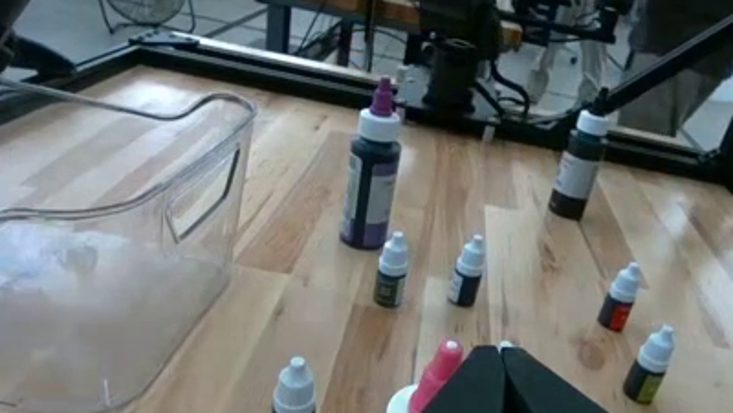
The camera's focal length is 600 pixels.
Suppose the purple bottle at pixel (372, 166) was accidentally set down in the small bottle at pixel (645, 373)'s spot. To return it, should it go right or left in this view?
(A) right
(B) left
(B) left
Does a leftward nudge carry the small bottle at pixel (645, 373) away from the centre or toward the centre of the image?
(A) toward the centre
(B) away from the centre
(A) toward the centre
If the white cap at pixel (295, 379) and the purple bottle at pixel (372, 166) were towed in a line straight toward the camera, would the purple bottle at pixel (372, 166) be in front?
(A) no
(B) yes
(A) no
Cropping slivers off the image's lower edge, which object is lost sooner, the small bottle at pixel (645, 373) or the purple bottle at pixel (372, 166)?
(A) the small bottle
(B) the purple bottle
(A) the small bottle
